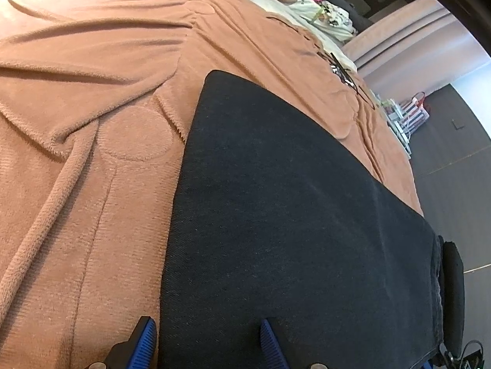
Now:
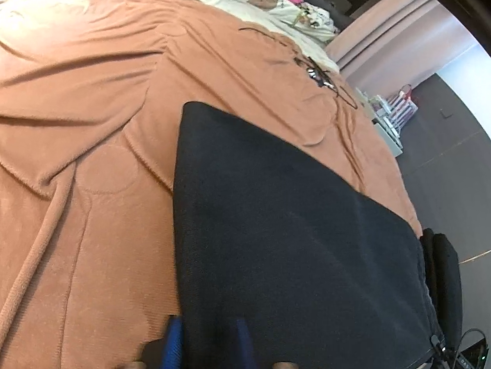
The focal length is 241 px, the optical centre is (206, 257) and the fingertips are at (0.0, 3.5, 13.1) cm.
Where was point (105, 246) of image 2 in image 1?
[132, 222]
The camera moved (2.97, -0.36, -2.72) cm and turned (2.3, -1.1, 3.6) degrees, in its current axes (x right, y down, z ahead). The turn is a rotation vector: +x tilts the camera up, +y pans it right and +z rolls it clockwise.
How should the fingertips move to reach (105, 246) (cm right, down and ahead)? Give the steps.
Match in image 1: (132, 222)
Lens distortion: too large to triangulate
Depth by eye ~ 14.9 cm
Right of the camera ~ -6.7 cm
Down from the camera ~ -0.8 cm
Offset = (right, down, depth) - fingertips = (-6.7, -0.8, 14.9) - (0.0, 3.5, 13.1) = (-6.7, -4.3, 1.8) cm
Is that point where the fingertips would close? no
